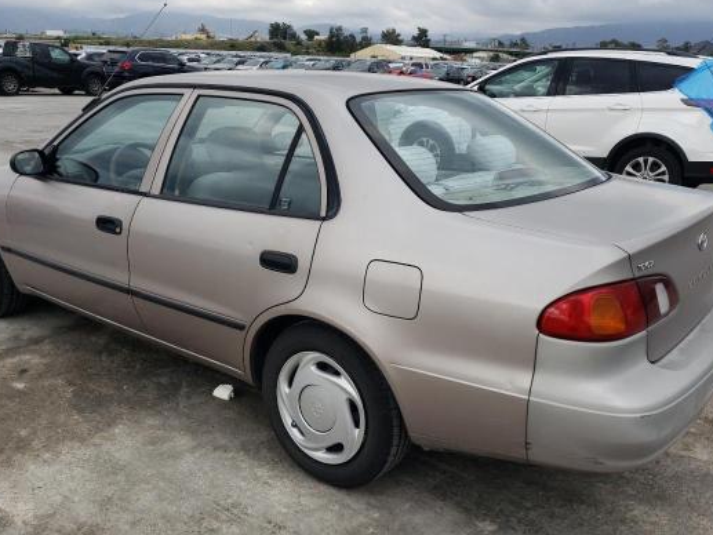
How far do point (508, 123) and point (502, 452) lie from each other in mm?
1587

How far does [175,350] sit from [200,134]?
97 cm

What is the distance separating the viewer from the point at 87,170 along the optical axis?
11.8 feet

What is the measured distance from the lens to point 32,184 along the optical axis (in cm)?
384

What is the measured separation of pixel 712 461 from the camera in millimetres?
3068

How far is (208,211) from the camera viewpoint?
302 centimetres

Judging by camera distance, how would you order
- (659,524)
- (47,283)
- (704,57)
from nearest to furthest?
(659,524)
(47,283)
(704,57)

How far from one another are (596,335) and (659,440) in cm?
38

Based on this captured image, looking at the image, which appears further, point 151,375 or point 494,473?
point 151,375

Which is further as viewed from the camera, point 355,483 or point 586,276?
point 355,483

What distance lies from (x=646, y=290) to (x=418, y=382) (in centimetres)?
76

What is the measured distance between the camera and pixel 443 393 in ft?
7.80

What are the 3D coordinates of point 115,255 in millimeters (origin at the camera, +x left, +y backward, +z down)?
(1092, -3369, -53)

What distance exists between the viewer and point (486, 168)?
2.92 metres

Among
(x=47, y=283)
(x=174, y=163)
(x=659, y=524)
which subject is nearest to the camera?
(x=659, y=524)

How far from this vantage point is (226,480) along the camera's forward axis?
2869 millimetres

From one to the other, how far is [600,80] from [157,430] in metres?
6.36

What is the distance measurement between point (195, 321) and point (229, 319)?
234 mm

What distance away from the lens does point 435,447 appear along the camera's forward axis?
8.35ft

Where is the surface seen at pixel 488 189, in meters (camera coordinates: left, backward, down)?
(-0.49, -2.76, -0.29)

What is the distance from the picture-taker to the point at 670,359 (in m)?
2.41

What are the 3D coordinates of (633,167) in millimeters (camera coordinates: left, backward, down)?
(-2884, -7745, -1041)

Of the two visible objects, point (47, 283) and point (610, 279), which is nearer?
point (610, 279)
